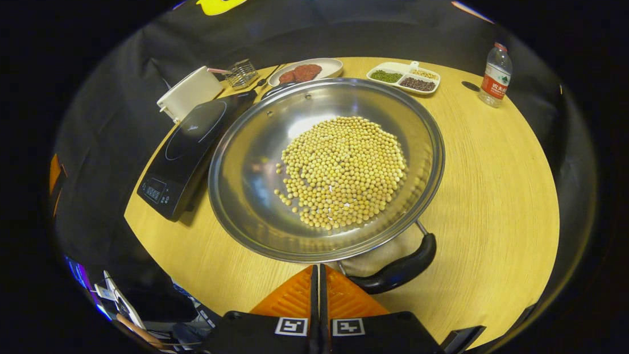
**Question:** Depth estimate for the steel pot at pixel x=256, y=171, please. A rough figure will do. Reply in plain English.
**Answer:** Depth: 242 millimetres.

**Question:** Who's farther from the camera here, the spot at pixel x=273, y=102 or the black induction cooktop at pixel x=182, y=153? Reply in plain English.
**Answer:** It's the black induction cooktop at pixel x=182, y=153.

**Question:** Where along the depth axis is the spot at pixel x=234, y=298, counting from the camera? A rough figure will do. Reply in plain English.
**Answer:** 180 millimetres, roughly.

